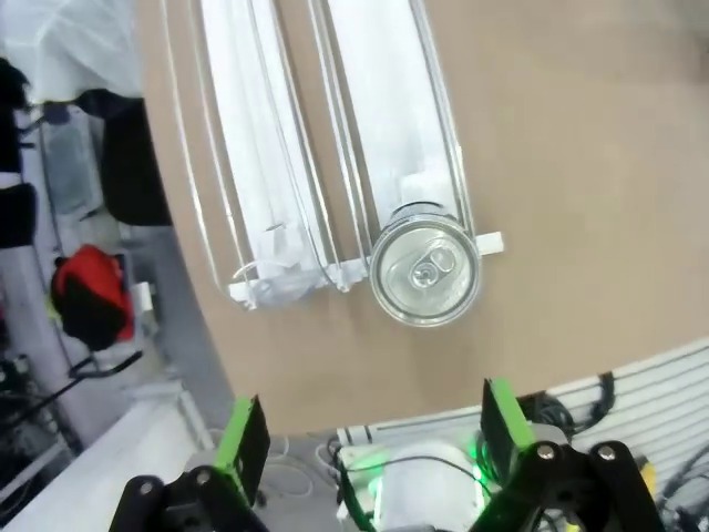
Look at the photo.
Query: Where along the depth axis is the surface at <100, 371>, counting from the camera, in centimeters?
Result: Around 134.2 centimeters.
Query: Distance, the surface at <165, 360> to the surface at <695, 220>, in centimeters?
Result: Around 169.3 centimeters.
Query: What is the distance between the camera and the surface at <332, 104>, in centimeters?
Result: Around 30.7 centimeters.
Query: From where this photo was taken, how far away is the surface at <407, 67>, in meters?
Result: Around 0.288 meters.
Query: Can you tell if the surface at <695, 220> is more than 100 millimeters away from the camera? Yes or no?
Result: Yes.
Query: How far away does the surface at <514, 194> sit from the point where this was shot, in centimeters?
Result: Around 31.1 centimeters.
